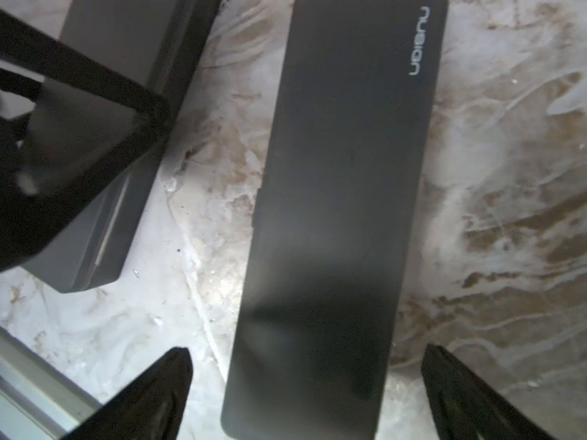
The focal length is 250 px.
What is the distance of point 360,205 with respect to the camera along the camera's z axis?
0.335 feet

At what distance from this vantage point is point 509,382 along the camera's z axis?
10.7cm

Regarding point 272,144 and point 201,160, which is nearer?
point 272,144

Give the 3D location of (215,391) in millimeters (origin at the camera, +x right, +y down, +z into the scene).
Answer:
(-44, 90, 143)

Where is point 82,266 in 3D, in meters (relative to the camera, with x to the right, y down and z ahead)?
(-0.115, 0.024, 0.143)

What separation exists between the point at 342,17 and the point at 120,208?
14.7cm

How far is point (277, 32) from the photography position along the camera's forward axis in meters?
0.144

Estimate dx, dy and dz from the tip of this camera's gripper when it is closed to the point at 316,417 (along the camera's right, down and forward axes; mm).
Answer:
(3, 27, 9)

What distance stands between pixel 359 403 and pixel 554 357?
0.298 feet

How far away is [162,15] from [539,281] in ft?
0.729

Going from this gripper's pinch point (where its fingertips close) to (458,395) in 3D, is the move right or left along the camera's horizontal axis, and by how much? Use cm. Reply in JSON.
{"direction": "right", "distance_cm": 4.6}

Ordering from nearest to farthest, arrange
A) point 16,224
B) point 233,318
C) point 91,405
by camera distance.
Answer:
1. point 16,224
2. point 233,318
3. point 91,405

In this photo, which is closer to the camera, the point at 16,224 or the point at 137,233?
the point at 16,224

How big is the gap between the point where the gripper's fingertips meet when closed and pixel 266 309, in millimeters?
28

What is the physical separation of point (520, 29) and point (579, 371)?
0.150 m

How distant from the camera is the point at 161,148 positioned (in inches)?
6.16

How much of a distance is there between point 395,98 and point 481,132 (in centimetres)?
5.2

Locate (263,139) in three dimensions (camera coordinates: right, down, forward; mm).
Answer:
(-17, -43, 143)

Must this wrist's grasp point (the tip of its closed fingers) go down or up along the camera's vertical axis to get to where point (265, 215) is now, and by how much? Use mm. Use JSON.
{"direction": "up", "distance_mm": 52}

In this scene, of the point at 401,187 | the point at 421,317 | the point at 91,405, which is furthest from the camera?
the point at 91,405

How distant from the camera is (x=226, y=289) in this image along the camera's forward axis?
0.144 metres

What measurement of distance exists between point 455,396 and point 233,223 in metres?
0.122

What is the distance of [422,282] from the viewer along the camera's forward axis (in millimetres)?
119

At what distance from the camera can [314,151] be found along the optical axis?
109 mm

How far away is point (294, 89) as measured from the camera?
11.3 centimetres

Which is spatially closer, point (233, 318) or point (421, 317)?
point (421, 317)

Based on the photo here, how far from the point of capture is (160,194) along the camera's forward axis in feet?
0.517
